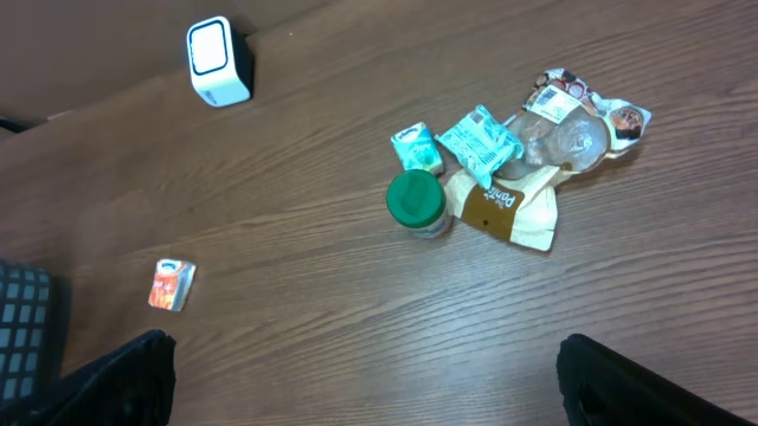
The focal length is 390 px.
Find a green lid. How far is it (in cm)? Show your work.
Position in the image: (415, 193)
Edges: (401, 174), (430, 224)
Size in the image = sqrt((430 - 401)**2 + (224 - 174)**2) = 58 px
True size ~ 6.8 cm
Distance = focal length * true size / size in the image = 390 * 6.8 / 58 = 45.7 cm
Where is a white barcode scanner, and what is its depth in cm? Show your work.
Position in the image: (222, 59)
Edges: (189, 69), (251, 53)
Size in the image = sqrt((251 - 189)**2 + (69 - 53)**2) = 64 px
True size ~ 10.8 cm
Distance = focal length * true size / size in the image = 390 * 10.8 / 64 = 65.8 cm
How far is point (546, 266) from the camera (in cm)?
44.5
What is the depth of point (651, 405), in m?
0.064
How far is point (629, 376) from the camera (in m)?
0.071
